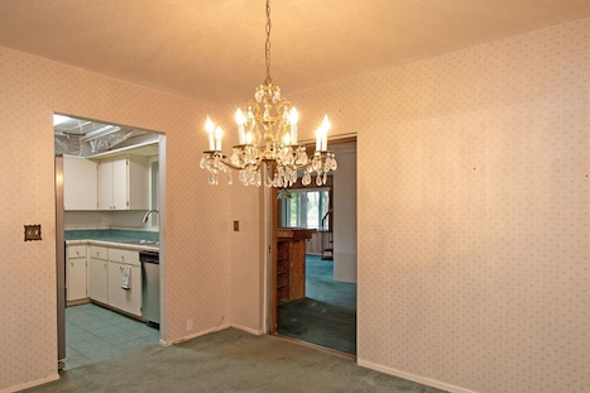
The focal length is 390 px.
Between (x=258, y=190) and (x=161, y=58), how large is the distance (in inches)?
66.8

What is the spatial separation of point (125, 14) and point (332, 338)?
333cm

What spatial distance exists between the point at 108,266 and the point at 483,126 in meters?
4.52

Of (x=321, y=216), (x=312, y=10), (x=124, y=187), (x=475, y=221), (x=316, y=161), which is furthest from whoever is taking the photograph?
(x=321, y=216)

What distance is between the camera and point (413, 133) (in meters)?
3.04

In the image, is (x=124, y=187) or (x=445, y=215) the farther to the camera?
(x=124, y=187)

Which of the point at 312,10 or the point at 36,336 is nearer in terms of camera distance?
the point at 312,10

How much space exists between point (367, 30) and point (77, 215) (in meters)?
5.41

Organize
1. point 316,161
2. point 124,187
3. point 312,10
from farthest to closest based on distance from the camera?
point 124,187, point 312,10, point 316,161

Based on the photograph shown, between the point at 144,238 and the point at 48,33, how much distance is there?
142 inches

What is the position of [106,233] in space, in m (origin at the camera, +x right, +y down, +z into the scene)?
(-3.10, 0.61, 6.19)

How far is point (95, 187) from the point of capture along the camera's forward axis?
5.97 meters

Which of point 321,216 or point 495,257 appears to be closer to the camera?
point 495,257

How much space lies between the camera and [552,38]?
253 cm

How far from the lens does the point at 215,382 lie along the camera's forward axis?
9.25 ft

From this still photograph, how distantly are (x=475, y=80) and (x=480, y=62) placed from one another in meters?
0.12

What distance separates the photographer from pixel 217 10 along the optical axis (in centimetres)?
223

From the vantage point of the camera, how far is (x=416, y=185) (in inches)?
118

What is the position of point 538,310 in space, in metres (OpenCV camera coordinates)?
(1.54, 0.73, 2.48)

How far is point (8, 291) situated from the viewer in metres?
2.63

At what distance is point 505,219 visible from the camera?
2.62 meters

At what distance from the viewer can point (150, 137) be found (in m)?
4.98

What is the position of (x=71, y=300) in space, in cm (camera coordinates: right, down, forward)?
(-307, 142, 508)
